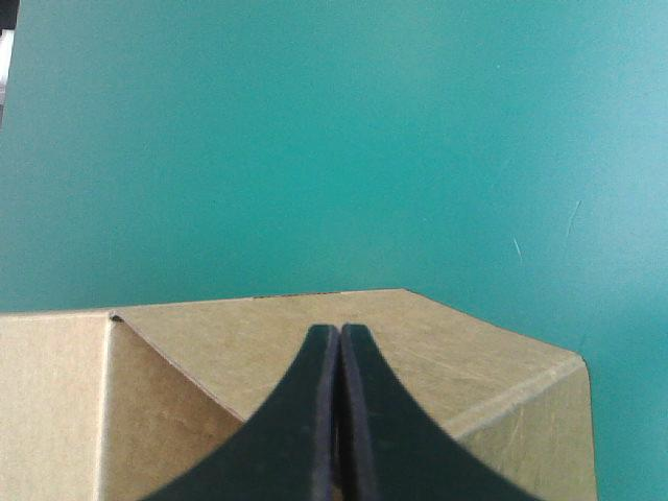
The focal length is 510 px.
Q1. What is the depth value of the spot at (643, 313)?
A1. About 9.0 inches.

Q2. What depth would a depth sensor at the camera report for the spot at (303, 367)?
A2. About 3.8 inches.

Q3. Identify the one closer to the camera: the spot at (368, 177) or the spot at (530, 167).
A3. The spot at (530, 167).

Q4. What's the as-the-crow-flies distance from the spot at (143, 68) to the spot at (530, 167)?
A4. About 15.5 inches.

